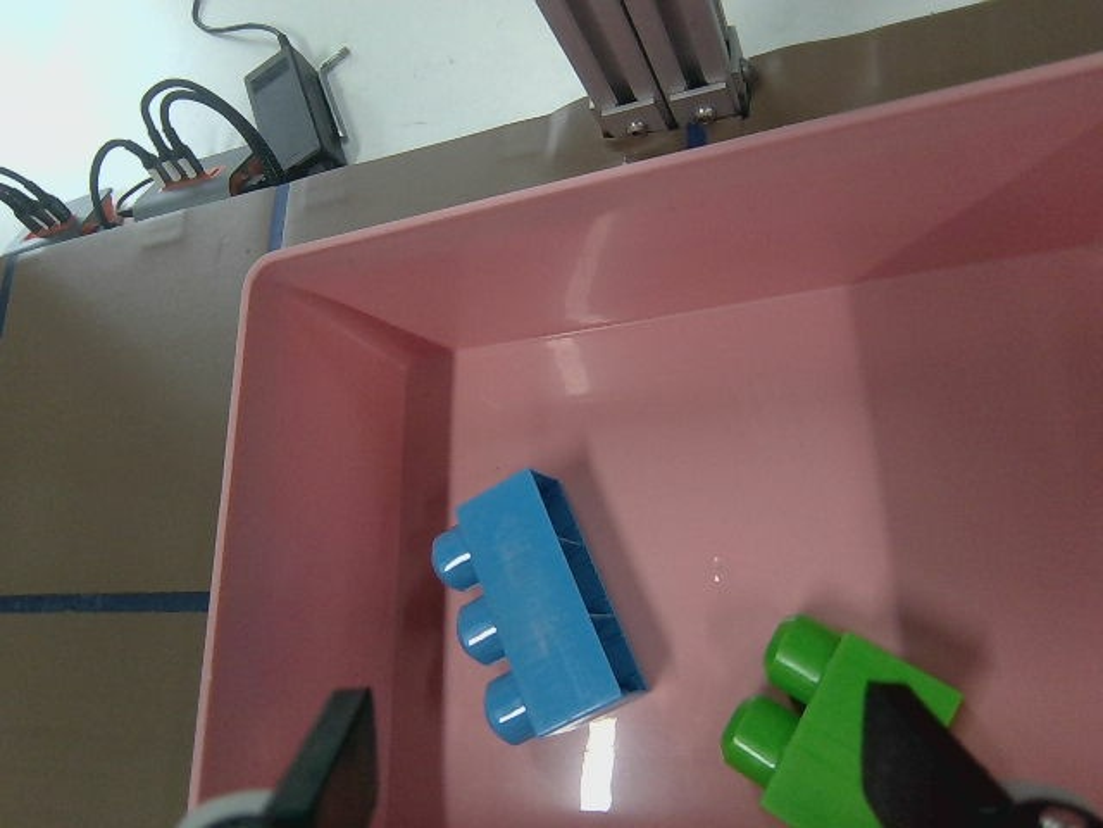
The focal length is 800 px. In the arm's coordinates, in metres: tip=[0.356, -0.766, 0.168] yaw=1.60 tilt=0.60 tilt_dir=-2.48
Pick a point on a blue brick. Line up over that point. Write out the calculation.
Blue brick: pixel (542, 616)
Where the gripper would land: (742, 706)
Error right in the image: about -0.069 m
Error up in the image: about 0.033 m
Image right, in the arm's axes = (cos(yaw), sin(yaw)) = (cos(1.60), sin(1.60)) = (-0.029, 1.000)
Image up, in the arm's axes = (-sin(yaw), cos(yaw)) = (-1.000, -0.029)
Move = error right * image right + error up * image up = -0.069 * (-0.029, 1.000) + 0.033 * (-1.000, -0.029) = (-0.031, -0.070) m
New position = tip + move = (0.356, -0.766) + (-0.031, -0.070) = (0.325, -0.836) m
Distance to move = sqrt((-0.031)^2 + (-0.070)^2) = 0.077 m
Lined up before moving (within 0.02 m)? 0.077 >= 0.02, so no
